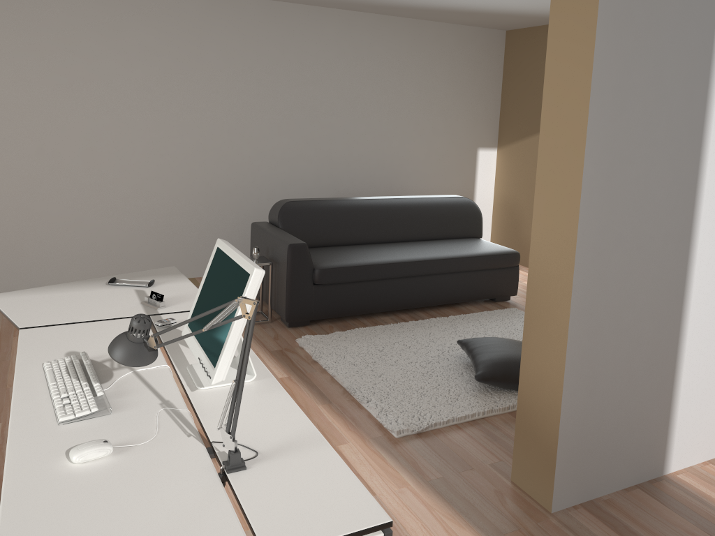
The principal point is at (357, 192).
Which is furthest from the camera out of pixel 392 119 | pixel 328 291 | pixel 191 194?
pixel 392 119

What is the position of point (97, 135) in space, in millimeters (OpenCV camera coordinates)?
(-2227, -488, 5261)

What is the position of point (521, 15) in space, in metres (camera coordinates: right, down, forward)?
(1.59, -1.72, 5.96)

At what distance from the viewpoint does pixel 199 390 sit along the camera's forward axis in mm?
2002

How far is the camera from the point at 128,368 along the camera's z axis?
2.14m

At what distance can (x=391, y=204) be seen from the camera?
5.61m

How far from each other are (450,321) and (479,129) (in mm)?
2940

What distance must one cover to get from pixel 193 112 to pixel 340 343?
103 inches

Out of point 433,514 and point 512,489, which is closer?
point 433,514

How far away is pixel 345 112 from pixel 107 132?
228cm

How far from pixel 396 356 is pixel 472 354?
52 centimetres

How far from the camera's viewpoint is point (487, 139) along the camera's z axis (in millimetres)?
7148

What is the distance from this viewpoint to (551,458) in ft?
8.37

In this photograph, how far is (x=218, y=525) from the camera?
1362 mm

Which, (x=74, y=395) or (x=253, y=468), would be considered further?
(x=74, y=395)

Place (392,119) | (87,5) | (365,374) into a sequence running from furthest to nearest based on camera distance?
(392,119) > (87,5) > (365,374)

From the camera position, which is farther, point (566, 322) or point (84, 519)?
point (566, 322)

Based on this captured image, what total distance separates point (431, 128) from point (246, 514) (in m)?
5.67

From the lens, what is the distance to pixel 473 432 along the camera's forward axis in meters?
3.19

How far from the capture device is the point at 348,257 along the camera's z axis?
15.9ft

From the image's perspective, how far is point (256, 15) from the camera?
5.74 metres

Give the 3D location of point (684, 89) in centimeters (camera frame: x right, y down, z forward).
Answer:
(137, -43, 257)

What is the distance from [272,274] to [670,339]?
2770 mm
